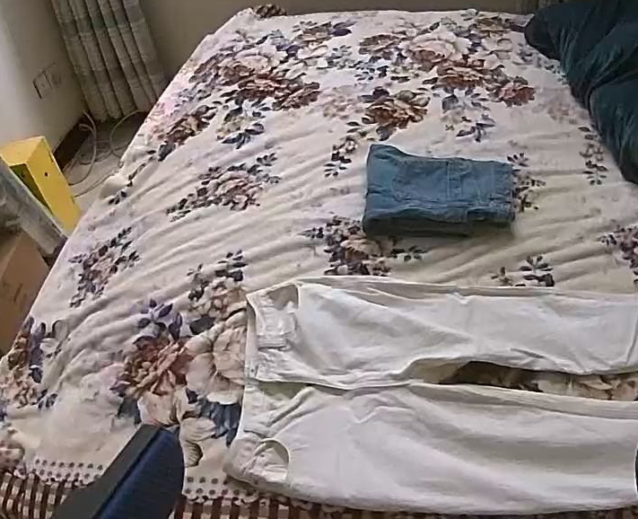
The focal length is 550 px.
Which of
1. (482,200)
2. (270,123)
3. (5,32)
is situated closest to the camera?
(482,200)

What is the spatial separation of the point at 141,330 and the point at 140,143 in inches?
24.60

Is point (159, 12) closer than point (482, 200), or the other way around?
point (482, 200)

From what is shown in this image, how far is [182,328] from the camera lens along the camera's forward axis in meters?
0.94

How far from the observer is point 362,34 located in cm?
163.4

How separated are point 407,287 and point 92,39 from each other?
6.597ft

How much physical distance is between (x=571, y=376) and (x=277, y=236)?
0.59 meters

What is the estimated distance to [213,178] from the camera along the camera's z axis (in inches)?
48.02

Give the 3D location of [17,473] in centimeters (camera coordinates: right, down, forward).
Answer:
(-51.1, 33.8, 76.1)

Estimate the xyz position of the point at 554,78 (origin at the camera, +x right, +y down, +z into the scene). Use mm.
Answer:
(632, -508, 1361)

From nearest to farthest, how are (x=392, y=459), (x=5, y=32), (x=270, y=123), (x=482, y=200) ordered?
(x=392, y=459) → (x=482, y=200) → (x=270, y=123) → (x=5, y=32)

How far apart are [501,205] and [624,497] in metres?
0.57

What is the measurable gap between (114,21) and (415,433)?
2.13m

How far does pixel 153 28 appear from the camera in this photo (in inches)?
87.68

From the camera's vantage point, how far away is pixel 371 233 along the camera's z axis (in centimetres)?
103.2

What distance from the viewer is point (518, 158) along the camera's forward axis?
1.14 meters

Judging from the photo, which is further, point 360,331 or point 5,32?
point 5,32

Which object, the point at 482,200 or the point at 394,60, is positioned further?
the point at 394,60

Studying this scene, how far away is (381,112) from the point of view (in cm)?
131.3

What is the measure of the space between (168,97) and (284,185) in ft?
1.99

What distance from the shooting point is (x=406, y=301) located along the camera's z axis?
0.90 m

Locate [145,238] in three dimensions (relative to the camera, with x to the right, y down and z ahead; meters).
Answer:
(-0.365, -0.045, 1.118)

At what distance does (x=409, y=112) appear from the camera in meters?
1.29
